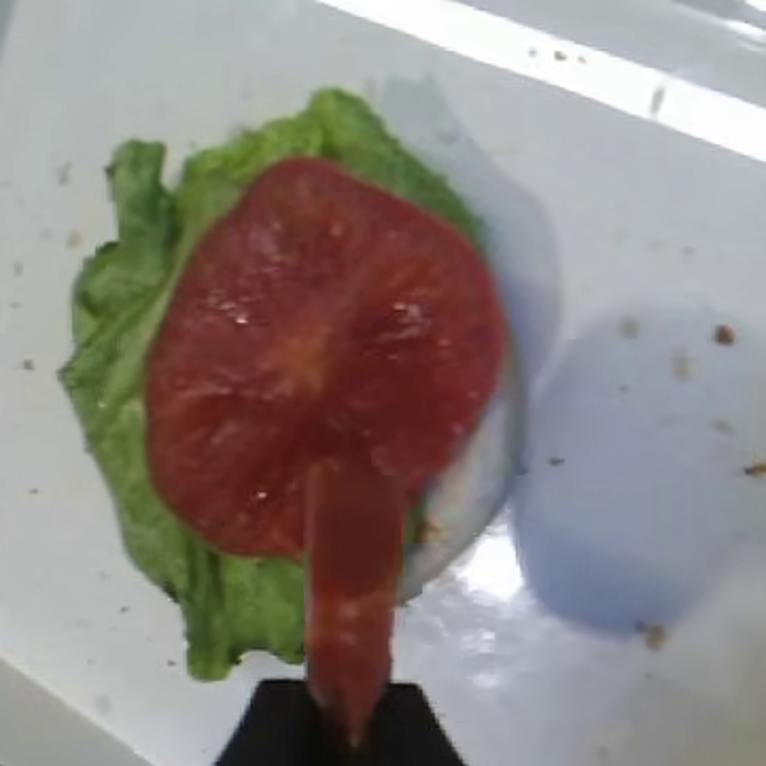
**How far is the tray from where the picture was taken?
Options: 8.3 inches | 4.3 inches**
8.3 inches

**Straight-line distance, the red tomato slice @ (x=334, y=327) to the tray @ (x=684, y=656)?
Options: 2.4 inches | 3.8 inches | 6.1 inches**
3.8 inches

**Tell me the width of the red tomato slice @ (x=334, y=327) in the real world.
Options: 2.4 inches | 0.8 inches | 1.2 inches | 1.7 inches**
2.4 inches

